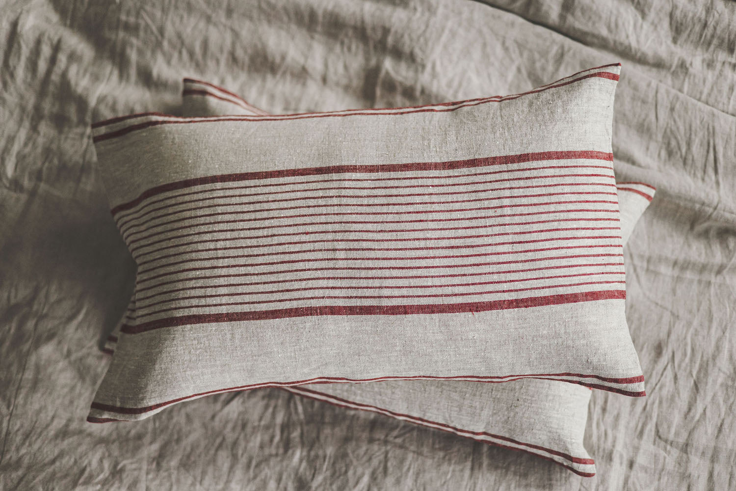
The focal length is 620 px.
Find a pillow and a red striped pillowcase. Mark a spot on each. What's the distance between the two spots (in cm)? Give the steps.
Pillow: pixel (346, 321), depth ~ 62.0 cm
Red striped pillowcase: pixel (355, 309), depth ~ 61.8 cm
Difference across the image ~ 1.6 cm
Depth difference = 62.0 - 61.8 = 0.2 cm
Straight-line distance = sqrt(difference across the image**2 + depth difference**2) = sqrt(1.6**2 + 0.2**2) = 1.6 cm
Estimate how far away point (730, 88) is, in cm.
85.6
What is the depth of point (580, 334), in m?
0.619
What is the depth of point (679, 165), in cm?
85.2
